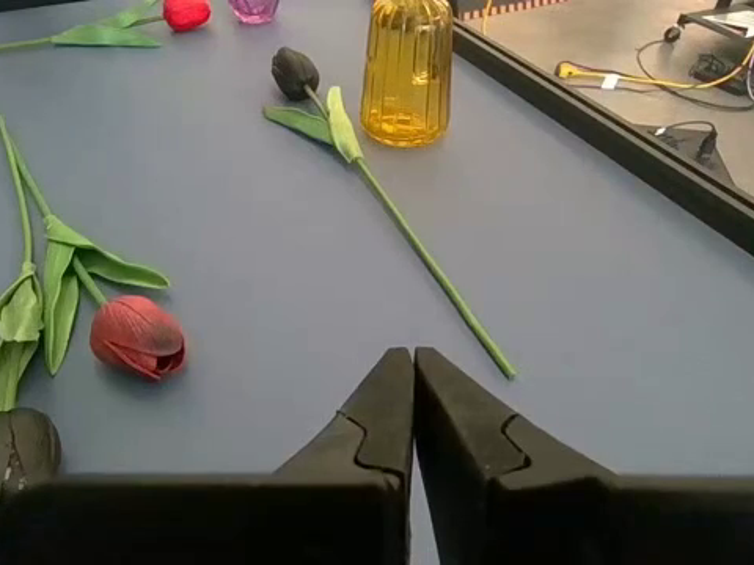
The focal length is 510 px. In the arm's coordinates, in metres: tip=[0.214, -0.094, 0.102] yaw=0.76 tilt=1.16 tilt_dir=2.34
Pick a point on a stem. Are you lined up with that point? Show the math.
Stem: at (457, 300)
Where the gripper would land, going straight down: (394, 551)
Offset right in the image: about 0.036 m
Offset up in the image: about 0.123 m
Image right, in the arm's axes = (cos(yaw), sin(yaw)) = (cos(0.76), sin(0.76)) = (0.725, 0.689)
Image up, in the arm's axes = (-sin(yaw), cos(yaw)) = (-0.689, 0.725)
Move = offset right * image right + offset up * image up = 0.036 * (0.725, 0.689) + 0.123 * (-0.689, 0.725) = (-0.059, 0.114) m
Target = tip + move = (0.214, -0.094) + (-0.059, 0.114) = (0.155, 0.020) m
Length of the move = sqrt((-0.059)^2 + 0.114^2) = 0.128 m
Lined up (within 0.02 m)? 0.128 >= 0.02, so no
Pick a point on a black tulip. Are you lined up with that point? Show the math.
Black tulip: at (3, 449)
Where the gripper would land, going straight down: (394, 551)
Offset right in the image: about -0.144 m
Offset up in the image: about 0.025 m
Image right, in the arm's axes = (cos(yaw), sin(yaw)) = (cos(0.76), sin(0.76)) = (0.725, 0.689)
Image up, in the arm's axes = (-sin(yaw), cos(yaw)) = (-0.689, 0.725)
Move = offset right * image right + offset up * image up = -0.144 * (0.725, 0.689) + 0.025 * (-0.689, 0.725) = (-0.122, -0.081) m
Target = tip + move = (0.214, -0.094) + (-0.122, -0.081) = (0.092, -0.175) m
Length of the move = sqrt((-0.122)^2 + (-0.081)^2) = 0.146 m
Lined up (within 0.02 m)? 0.146 >= 0.02, so no
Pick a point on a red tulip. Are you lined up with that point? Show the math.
Red tulip: at (135, 336)
Where the gripper would land, going straight down: (394, 551)
Offset right in the image: about -0.113 m
Offset up in the image: about 0.080 m
Image right, in the arm's axes = (cos(yaw), sin(yaw)) = (cos(0.76), sin(0.76)) = (0.725, 0.689)
Image up, in the arm's axes = (-sin(yaw), cos(yaw)) = (-0.689, 0.725)
Move = offset right * image right + offset up * image up = -0.113 * (0.725, 0.689) + 0.080 * (-0.689, 0.725) = (-0.137, -0.020) m
Target = tip + move = (0.214, -0.094) + (-0.137, -0.020) = (0.077, -0.114) m
Length of the move = sqrt((-0.137)^2 + (-0.020)^2) = 0.138 m
Lined up (within 0.02 m)? 0.138 >= 0.02, so no
